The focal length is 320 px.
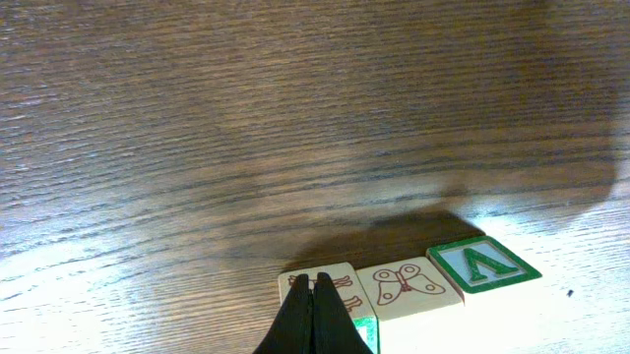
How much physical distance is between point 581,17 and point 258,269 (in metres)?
0.151

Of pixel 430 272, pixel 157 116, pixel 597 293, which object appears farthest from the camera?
pixel 597 293

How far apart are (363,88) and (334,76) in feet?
0.037

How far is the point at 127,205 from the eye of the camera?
0.354 ft

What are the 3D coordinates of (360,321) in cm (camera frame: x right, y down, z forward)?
(1.4, 4.6, 10.2)

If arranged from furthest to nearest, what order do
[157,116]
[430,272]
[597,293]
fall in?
[597,293] → [430,272] → [157,116]

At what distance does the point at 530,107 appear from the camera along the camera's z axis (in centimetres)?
12.2

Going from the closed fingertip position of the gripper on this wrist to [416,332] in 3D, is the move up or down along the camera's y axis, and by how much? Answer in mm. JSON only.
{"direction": "down", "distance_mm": 19}

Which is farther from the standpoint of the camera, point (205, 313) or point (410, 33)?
point (205, 313)

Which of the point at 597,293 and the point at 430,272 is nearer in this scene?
the point at 430,272

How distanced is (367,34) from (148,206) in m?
0.094

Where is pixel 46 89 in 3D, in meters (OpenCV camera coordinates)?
(-0.079, -0.026, 0.093)

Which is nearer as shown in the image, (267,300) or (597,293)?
(267,300)

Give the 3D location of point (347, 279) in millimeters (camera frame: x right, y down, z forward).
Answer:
(12, 38, 119)

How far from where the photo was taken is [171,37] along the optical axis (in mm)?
94

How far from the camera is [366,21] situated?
0.102m

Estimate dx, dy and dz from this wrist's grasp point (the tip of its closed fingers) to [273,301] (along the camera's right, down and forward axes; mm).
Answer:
(-17, 17, 36)

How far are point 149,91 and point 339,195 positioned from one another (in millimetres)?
72

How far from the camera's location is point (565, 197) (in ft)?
0.457

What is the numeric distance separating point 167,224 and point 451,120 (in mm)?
109

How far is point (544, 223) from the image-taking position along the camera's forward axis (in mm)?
142

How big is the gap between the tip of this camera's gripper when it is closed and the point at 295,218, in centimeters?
3.2

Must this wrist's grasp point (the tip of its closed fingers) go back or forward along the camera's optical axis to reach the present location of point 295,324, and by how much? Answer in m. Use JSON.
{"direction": "back", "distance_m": 0.030}

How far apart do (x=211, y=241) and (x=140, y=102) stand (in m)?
0.053

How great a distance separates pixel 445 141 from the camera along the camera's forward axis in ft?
0.394

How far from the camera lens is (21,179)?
10.0 centimetres

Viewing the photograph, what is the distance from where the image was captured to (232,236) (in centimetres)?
11.8
